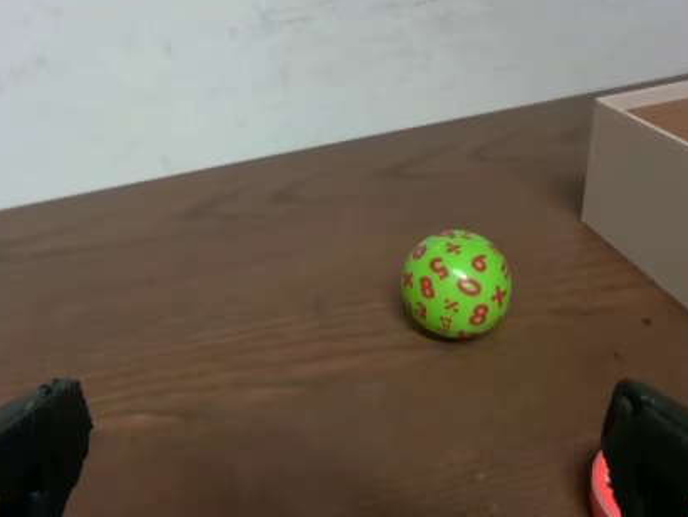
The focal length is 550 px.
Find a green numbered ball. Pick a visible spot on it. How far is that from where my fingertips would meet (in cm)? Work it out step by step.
Where the fingertips would meet: pixel (330, 409), depth ≈ 9.5 cm
Green numbered ball: pixel (457, 274), depth ≈ 30.9 cm
Forward = object depth − fingertip depth = 30.9 − 9.5 = 21.4 cm
Right of the fingertips ≈ 6.9 cm
Down from the fingertips ≈ -0.1 cm
Total distance = √(forward² + right² + down²) = √(21.4² + 6.9² + (-0.1)²) = 22.5 cm
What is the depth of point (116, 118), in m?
0.564
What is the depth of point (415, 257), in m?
0.328
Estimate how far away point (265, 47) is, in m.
0.559
